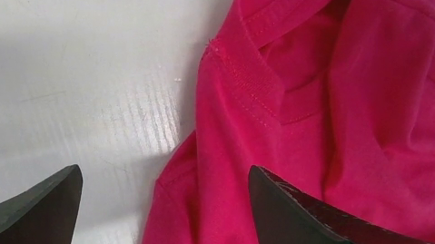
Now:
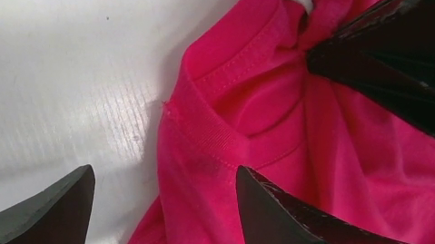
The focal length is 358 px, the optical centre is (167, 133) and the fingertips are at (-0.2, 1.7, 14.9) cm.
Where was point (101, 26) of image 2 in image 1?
out of view
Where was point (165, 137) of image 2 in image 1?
[210, 73]
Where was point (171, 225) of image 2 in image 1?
[203, 159]
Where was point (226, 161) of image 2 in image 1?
[263, 103]
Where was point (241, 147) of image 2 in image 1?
[278, 92]
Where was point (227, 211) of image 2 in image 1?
[258, 152]
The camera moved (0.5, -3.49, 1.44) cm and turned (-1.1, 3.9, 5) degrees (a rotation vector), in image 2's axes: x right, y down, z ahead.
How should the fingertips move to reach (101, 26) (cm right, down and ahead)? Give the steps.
In image 1: out of view, so can't triangulate
Estimated depth ≈ 17.1 cm
Right of the camera = (x − centre x) × depth / focal length = (101 − 167) × 17.1 / 358 = -3.2 cm
Down from the camera = (y − centre y) × depth / focal length = (26 − 133) × 17.1 / 358 = -5.1 cm
Offset = (right, down, depth) − fingertips = (-3.2, -5.1, 17.1) − (-0.2, 1.7, 14.9) = (-3.0, -6.8, 2.2) cm
Between the fingers? no
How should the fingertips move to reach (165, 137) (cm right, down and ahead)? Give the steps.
In image 1: (210, 73)
Lens distortion: small
Without the rotation = (210, 73) rotated by (1.1, -3.9, -5) degrees = (180, 64)
Disparity in y = 64 − 137 = -73 px
Pixels from centre = 64 − 133 = -69 px
Depth = (focal length × move down − pixels from centre × move ahead) / disparity = (358 × (-3.49) − (-69) × 1.44) / (-73) = (-1249.42 − (-99.36)) / (-73) = -1150.06 / (-73) = 15.8 cm
Right of the camera = (x − centre x) × depth / focal length = (165 − 167) × 15.8 / 358 = -0.1 cm
Down from the camera = (y − centre y) × depth / focal length = (137 − 133) × 15.8 / 358 = 0.2 cm
Offset = (right, down, depth) − fingertips = (-0.1, 0.2, 15.8) − (-0.2, 1.7, 14.9) = (0.1, -1.5, 0.9) cm
Between the fingers? no
